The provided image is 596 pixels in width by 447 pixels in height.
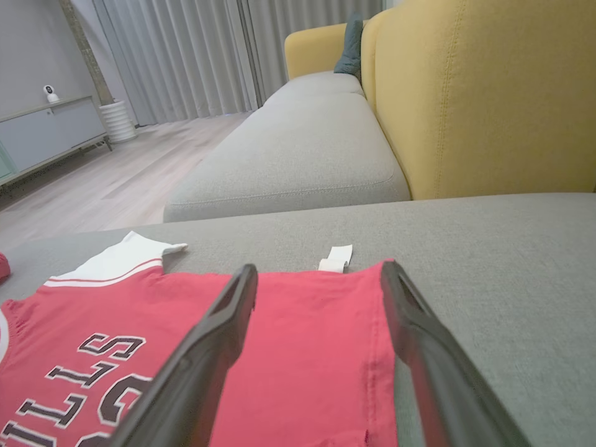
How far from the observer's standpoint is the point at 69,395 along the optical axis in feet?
0.794

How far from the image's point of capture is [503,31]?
0.420m

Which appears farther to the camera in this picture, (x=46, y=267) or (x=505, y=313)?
(x=46, y=267)

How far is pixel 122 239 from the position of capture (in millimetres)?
511

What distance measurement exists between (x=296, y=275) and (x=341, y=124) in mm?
760

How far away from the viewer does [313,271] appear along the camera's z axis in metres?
0.308

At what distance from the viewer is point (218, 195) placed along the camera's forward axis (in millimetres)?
684

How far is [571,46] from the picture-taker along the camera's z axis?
0.411 m

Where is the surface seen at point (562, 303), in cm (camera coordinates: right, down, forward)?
(22.2, 6.7, 23.5)

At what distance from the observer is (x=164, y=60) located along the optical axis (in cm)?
366.4

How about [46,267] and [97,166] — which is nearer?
[46,267]

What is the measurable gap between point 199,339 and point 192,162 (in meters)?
2.308

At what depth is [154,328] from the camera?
28.5cm

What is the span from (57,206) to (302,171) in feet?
6.213

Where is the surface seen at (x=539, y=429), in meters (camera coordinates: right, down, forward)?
(0.147, 0.125, 0.164)

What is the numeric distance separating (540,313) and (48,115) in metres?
3.162

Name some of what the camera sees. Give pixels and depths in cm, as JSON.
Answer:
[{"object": "garment", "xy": [302, 347], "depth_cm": 23.7}]

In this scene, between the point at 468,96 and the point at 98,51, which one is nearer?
the point at 468,96
